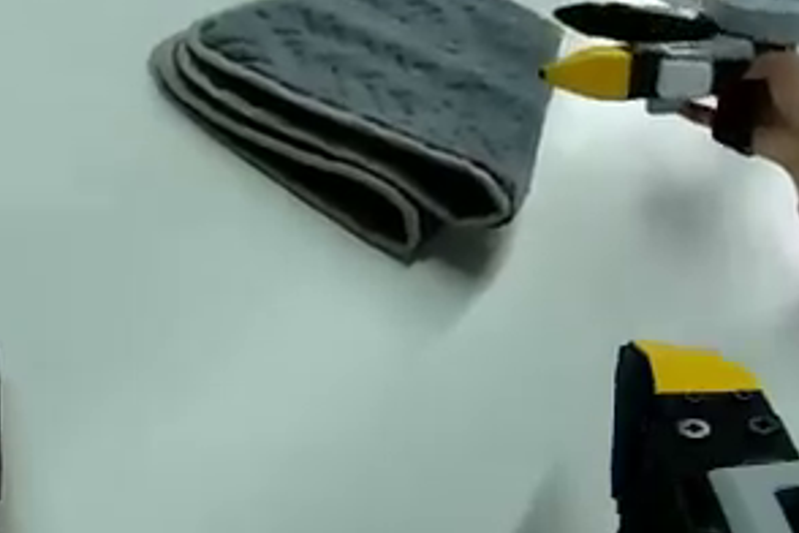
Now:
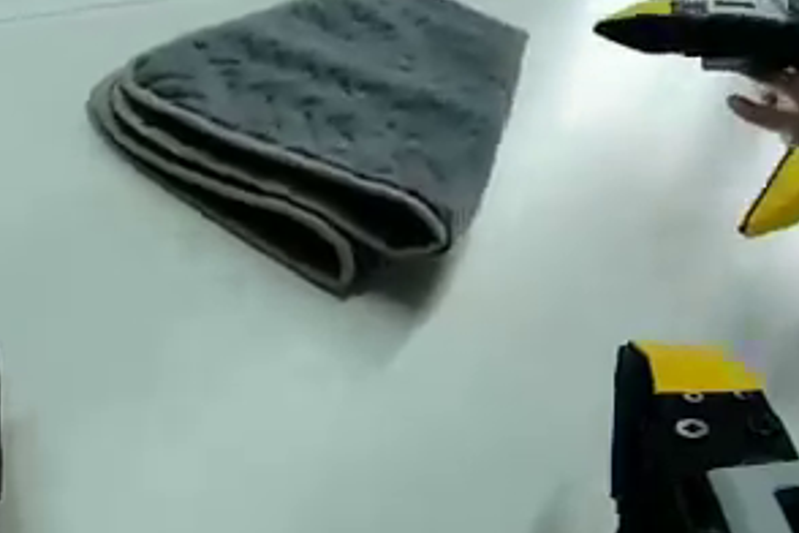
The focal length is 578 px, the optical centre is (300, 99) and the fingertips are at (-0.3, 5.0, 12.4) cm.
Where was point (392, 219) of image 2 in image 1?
[458, 189]
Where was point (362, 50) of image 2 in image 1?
[416, 31]
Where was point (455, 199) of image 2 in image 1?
[515, 175]
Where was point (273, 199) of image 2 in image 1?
[344, 165]
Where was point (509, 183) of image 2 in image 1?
[555, 168]
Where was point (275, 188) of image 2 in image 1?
[347, 154]
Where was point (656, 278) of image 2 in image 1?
[684, 271]
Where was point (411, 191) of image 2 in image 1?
[477, 163]
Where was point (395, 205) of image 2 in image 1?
[463, 175]
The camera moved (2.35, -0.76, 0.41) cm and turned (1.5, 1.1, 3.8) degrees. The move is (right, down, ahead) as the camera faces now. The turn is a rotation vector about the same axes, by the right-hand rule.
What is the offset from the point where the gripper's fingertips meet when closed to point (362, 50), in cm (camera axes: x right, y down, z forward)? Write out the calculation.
Same point in image 1: (416, 31)
Lens distortion: small
Corrected for the turn = (416, 31) rotated by (-1.5, -1.1, -3.8) degrees = (400, 39)
Disparity in x = 400 - 362 = 38 px
Pixels from centre = 400 - 300 = 100 px
Depth = (focal length × move right - pixels from centre × move ahead) / disparity = (578 × 2.35 - 100 × 0.41) / 38 = (1358.3 - 41) / 38 = 1317.3 / 38 = 34.7 cm
Right of the camera = (x - centre x) × depth / focal length = (362 - 300) × 34.7 / 578 = 3.7 cm
Down from the camera = (y - centre y) × depth / focal length = (50 - 99) × 34.7 / 578 = -2.9 cm
From the fingertips = (right, down, depth) - fingertips = (3.7, -2.9, 34.7) - (-0.3, 5.0, 12.4) = (4.0, -7.9, 22.3) cm
Between the fingers? no
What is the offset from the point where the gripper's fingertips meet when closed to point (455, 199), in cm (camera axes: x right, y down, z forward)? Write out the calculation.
Same point in image 1: (515, 175)
Lens distortion: too large to triangulate
Depth ≈ 21.8 cm
Right of the camera ≈ 6.1 cm
Down from the camera ≈ 3.9 cm
From the fingertips = (right, down, depth) - fingertips = (6.1, 3.9, 21.8) - (-0.3, 5.0, 12.4) = (6.4, -1.1, 9.4) cm
Between the fingers? no
